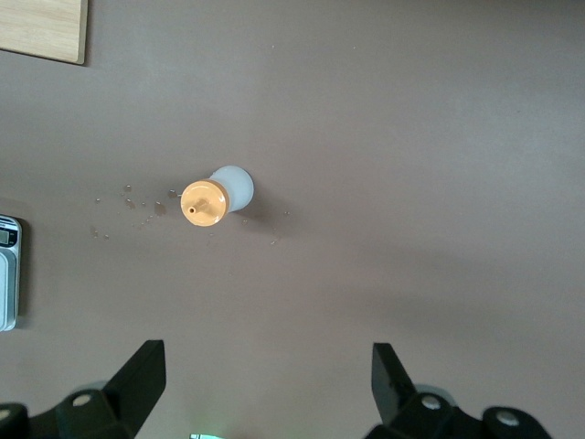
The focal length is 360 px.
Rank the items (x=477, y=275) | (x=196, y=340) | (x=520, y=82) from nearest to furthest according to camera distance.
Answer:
(x=520, y=82), (x=477, y=275), (x=196, y=340)

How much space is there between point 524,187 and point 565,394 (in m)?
0.38

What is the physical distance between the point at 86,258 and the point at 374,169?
503mm

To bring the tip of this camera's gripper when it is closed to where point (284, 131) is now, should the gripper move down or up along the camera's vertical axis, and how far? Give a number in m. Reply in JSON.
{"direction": "up", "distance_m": 0.198}

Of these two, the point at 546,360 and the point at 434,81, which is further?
the point at 546,360

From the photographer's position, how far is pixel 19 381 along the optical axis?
0.65 meters

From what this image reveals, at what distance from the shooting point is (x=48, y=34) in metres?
0.51

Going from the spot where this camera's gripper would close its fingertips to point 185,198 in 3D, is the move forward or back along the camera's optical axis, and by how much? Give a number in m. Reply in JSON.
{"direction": "forward", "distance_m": 0.242}

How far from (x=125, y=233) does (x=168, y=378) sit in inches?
10.85

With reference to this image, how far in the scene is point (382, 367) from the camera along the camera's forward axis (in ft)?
0.43

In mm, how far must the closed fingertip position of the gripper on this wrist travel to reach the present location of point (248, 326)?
471

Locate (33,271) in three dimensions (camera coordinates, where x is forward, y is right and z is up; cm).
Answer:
(60.7, -45.3, -8.7)

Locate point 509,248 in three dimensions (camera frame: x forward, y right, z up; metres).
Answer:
(0.569, 0.348, -0.044)

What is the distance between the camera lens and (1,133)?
561 mm

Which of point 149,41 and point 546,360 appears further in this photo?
point 546,360

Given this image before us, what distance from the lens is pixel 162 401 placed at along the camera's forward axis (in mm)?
651

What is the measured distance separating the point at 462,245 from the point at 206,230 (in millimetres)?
418

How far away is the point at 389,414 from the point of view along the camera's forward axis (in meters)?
0.12

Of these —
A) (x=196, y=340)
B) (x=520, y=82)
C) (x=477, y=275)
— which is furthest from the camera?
(x=196, y=340)

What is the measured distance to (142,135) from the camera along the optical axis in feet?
1.82

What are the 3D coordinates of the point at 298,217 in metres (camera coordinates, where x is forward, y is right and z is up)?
(0.572, 0.006, 0.006)

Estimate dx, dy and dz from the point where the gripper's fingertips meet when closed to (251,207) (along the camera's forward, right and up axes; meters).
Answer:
(0.407, -0.059, 0.082)

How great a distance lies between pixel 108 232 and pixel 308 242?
33.5cm

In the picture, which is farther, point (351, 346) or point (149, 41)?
point (351, 346)

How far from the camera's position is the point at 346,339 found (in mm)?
612

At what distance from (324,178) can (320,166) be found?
0.065 ft

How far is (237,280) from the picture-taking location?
597mm
